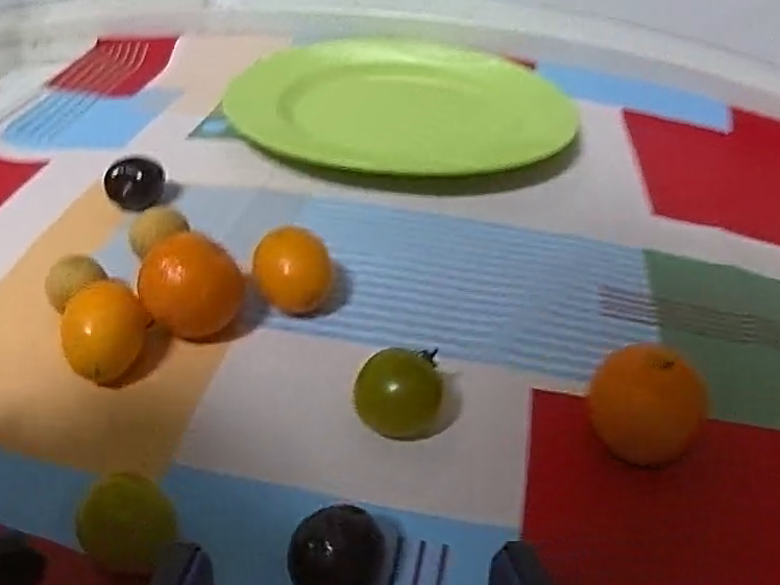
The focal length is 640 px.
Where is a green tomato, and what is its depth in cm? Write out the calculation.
Location: (395, 393)
Edges: (352, 394), (448, 394)
Span in the image = 448 - 352 = 96 px
Physical span ≈ 3.0 cm
Depth = focal length * physical span / span in the image = 640 * 3.0 / 96 = 20.0 cm
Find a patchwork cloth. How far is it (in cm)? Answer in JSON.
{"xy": [737, 553], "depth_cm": 17.6}
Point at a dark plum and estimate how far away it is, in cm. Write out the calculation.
Location: (338, 558)
Edges: (288, 558), (385, 558)
Span in the image = 385 - 288 = 97 px
Physical span ≈ 2.5 cm
Depth = focal length * physical span / span in the image = 640 * 2.5 / 97 = 16.5 cm
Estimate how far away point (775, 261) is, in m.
0.291
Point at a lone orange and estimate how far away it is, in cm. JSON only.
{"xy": [646, 404], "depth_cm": 18.3}
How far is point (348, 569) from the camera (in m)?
0.155
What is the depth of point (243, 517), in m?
0.188
